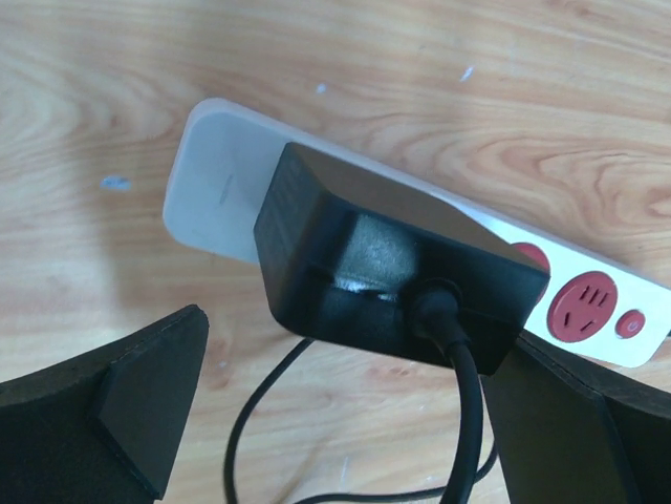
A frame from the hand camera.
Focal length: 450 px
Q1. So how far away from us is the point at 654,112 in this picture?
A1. 8.9 in

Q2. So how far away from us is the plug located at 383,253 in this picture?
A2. 3.7 in

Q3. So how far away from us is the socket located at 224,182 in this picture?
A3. 5.6 in

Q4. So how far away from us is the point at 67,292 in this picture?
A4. 6.6 in

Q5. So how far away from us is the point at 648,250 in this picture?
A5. 9.9 in

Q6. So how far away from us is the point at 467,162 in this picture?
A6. 7.9 in

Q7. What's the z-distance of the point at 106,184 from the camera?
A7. 6.3 in

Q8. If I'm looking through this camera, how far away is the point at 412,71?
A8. 7.2 in

